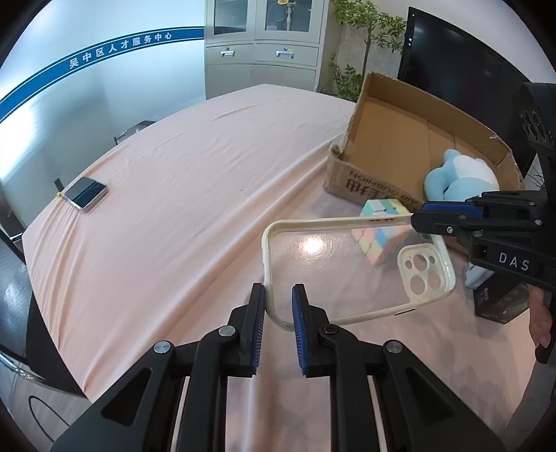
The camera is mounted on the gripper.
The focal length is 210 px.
nearer the camera? the point at <142, 296> or the point at <211, 232>
Return JSON. -> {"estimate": "point at <142, 296>"}
In this image, which is closer: the point at <364, 166> or the point at <263, 367>? Return JSON. -> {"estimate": "point at <263, 367>"}
I'd like the distance from the camera to the point at <406, 252>. [millimetres] Return JSON. -> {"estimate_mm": 142}
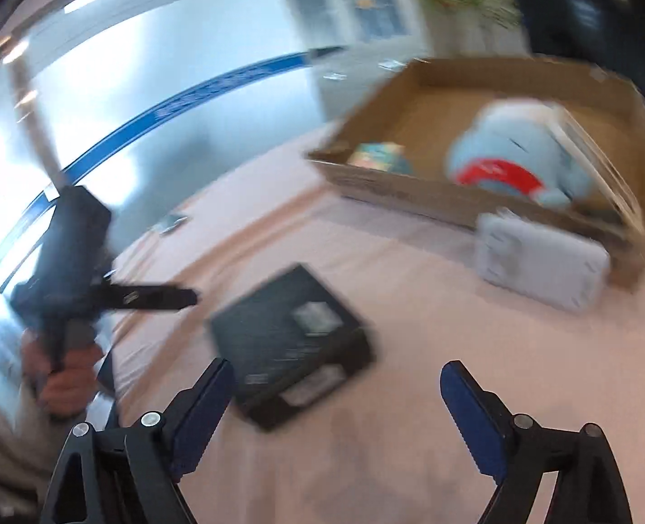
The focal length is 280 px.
nearer the camera? the point at <123, 203> or the point at <400, 282>
Return JSON. -> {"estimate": "point at <400, 282>"}
In this image, which is closer: the point at <268, 262> or the point at <367, 373>? Return JSON. -> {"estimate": "point at <367, 373>"}
I'd like the distance from the camera to the point at <208, 357>. [millimetres] Return JSON. -> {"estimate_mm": 277}
